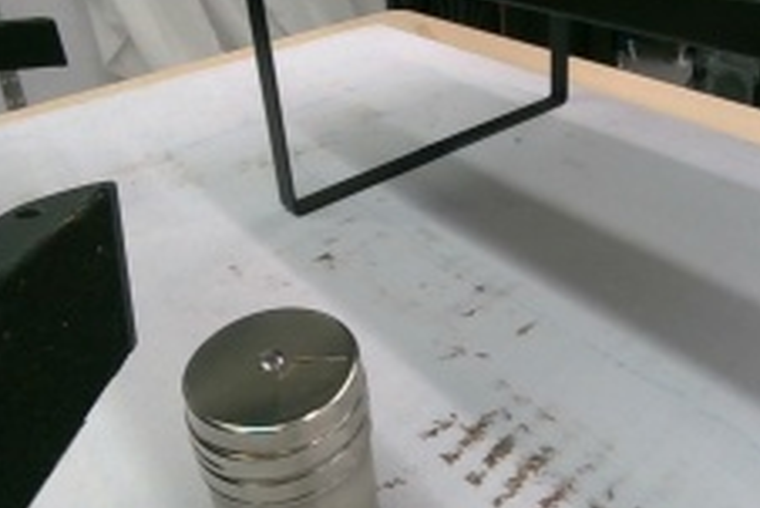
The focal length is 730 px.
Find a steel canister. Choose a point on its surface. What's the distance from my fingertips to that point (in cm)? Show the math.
Where the fingertips would meet: pixel (474, 206), depth ≈ 11.2 cm
Steel canister: pixel (277, 381), depth ≈ 16.1 cm
Forward = object depth - fingertip depth = 16.1 - 11.2 = 4.9 cm
Right of the fingertips ≈ -3.9 cm
Down from the fingertips ≈ 4.2 cm
Straight-line distance = √(forward² + right² + down²) = √(4.9² + (-3.9)² + 4.2²) = 7.5 cm
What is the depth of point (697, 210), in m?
0.361
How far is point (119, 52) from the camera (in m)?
1.779
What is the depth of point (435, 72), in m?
0.562
